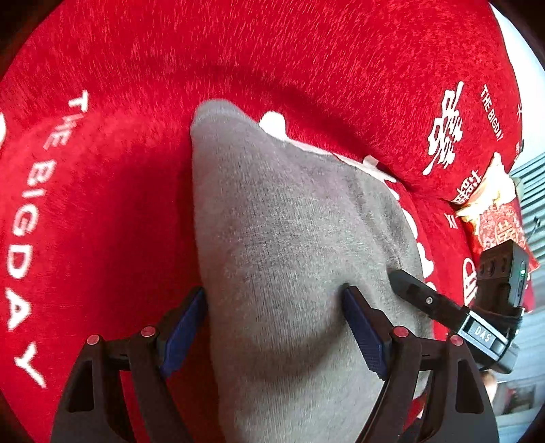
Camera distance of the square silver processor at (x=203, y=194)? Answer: not in view
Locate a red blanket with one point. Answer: (x=119, y=211)
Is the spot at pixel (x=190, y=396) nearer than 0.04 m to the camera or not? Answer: no
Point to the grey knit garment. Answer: (x=290, y=238)
